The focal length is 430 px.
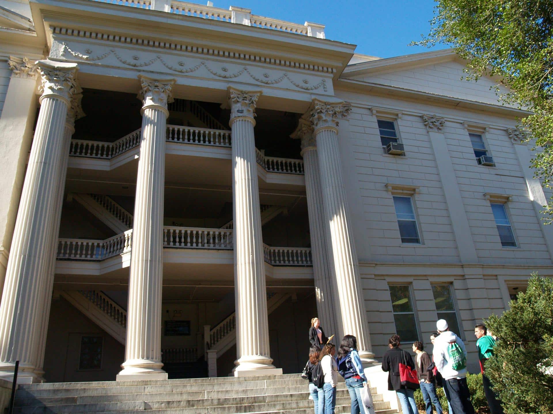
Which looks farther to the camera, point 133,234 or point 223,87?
point 223,87

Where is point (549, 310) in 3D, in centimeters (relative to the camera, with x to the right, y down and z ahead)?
(447, 169, 709)

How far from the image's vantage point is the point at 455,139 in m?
21.2

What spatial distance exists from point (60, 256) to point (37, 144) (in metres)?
3.80

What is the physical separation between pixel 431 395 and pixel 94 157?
14.0 m

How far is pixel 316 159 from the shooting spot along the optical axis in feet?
59.8

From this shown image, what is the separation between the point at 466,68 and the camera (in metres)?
21.8

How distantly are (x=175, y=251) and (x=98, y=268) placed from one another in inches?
109

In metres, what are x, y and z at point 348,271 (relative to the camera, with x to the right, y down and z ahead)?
(2.46, 2.22, 14.78)

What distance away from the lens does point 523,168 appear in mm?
21719

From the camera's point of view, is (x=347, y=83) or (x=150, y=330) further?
(x=347, y=83)

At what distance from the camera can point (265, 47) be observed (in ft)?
57.2

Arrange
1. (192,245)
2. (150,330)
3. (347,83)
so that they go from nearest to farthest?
(150,330) → (192,245) → (347,83)

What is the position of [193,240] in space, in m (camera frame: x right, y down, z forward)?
(-3.42, 1.36, 17.75)

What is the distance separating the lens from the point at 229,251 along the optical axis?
49.7ft

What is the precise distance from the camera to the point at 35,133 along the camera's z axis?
1392 cm

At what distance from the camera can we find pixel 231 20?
58.1ft

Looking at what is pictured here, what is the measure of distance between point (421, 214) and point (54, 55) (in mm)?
15504

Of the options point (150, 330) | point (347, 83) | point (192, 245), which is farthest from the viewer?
point (347, 83)

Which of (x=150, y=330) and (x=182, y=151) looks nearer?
(x=150, y=330)

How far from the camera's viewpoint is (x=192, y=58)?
16734 millimetres

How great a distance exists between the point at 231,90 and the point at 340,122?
18.1 feet

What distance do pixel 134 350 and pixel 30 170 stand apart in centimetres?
644
